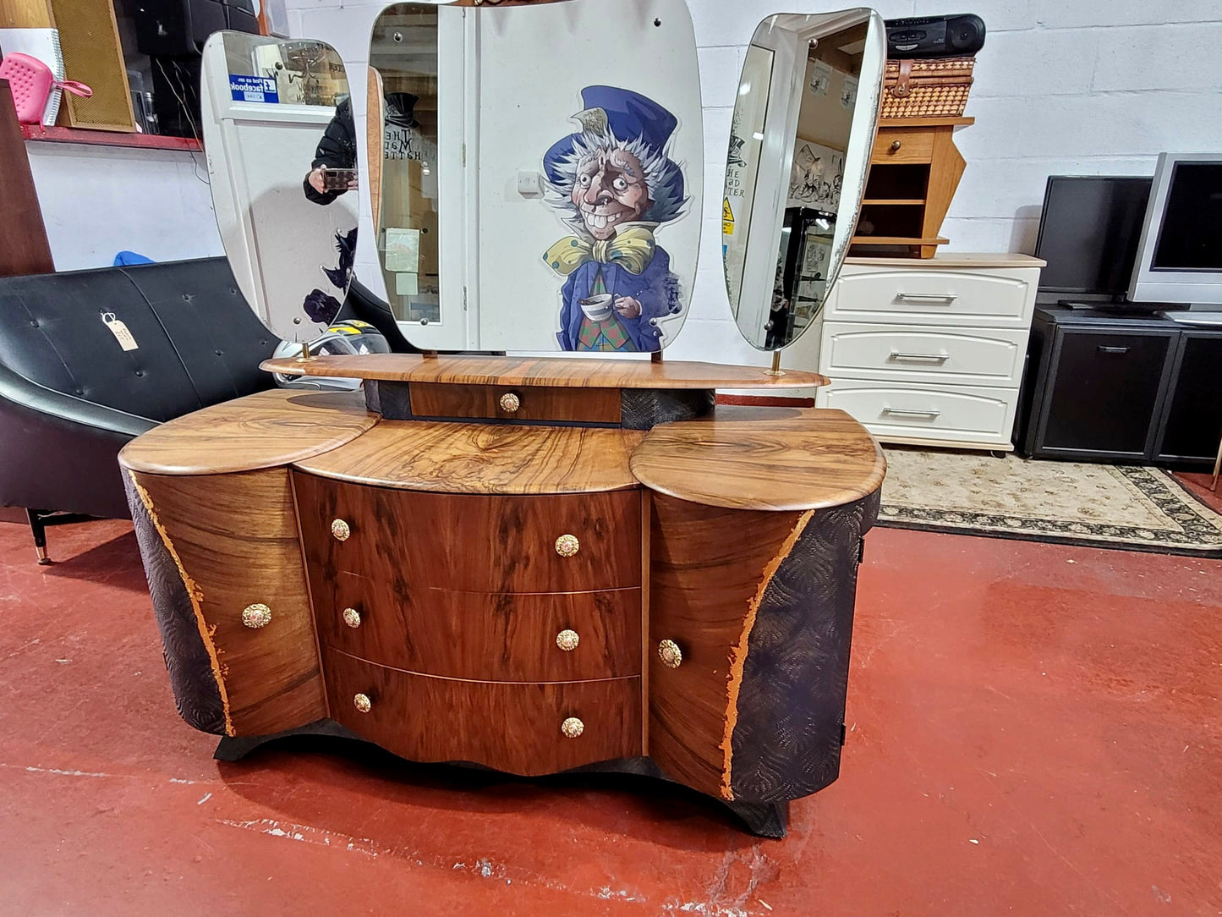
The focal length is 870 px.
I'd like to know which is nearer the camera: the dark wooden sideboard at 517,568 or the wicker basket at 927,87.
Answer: the dark wooden sideboard
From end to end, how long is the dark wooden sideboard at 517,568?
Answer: 125.5 cm
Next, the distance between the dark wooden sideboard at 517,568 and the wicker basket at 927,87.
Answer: 239.4 cm
